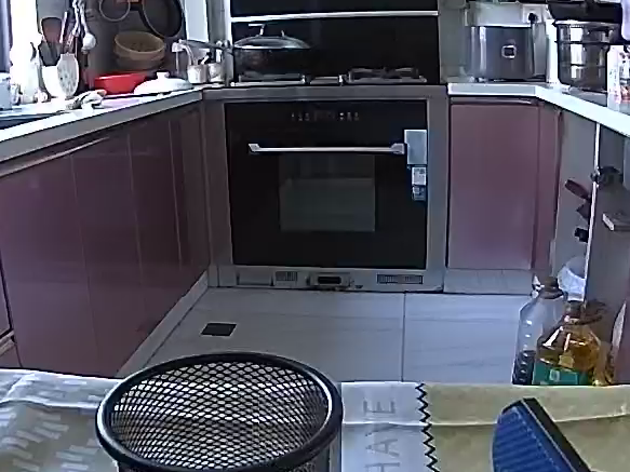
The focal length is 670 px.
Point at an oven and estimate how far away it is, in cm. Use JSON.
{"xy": [333, 190], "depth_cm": 243.3}
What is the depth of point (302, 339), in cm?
214.2
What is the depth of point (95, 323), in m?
1.656
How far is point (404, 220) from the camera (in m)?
2.385
